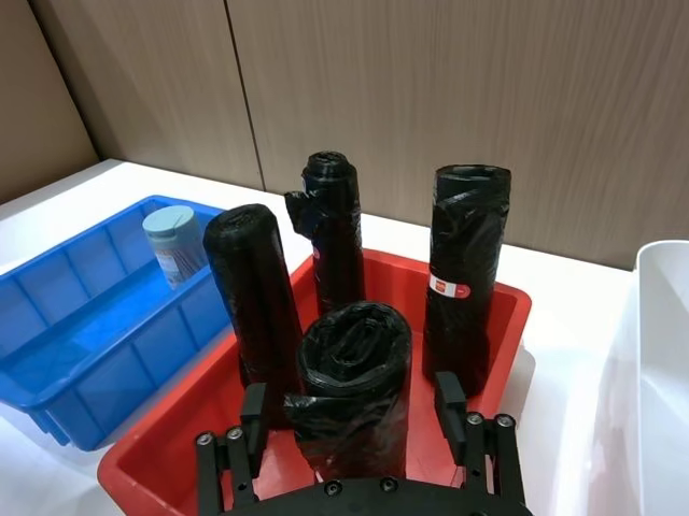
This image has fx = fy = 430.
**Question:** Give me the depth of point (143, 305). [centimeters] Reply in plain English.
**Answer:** Looks like 43.9 cm.

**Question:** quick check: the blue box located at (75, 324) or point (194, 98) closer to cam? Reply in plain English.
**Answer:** That's the blue box located at (75, 324).

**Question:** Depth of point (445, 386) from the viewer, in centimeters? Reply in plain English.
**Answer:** Roughly 15.4 cm from the viewpoint.

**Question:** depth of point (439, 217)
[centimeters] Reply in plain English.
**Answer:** 25.8 cm, roughly.

